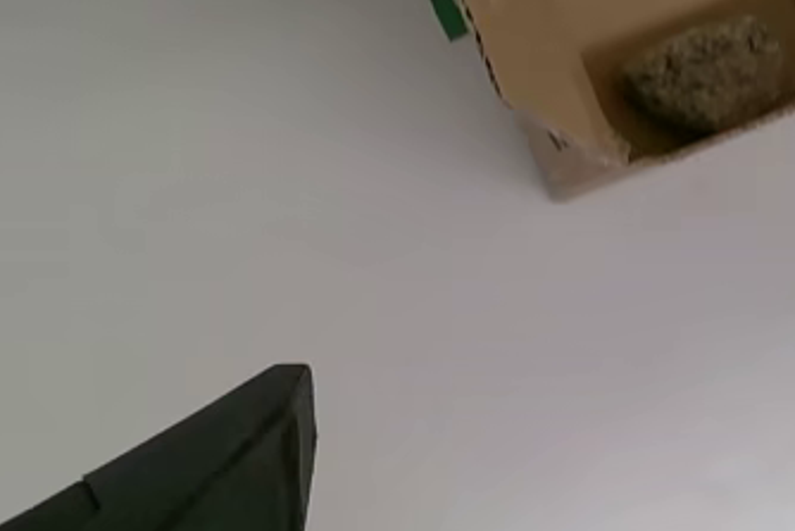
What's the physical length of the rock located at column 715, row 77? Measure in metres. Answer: 0.062
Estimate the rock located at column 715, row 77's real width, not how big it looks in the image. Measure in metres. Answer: 0.042
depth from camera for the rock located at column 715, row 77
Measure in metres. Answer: 0.377
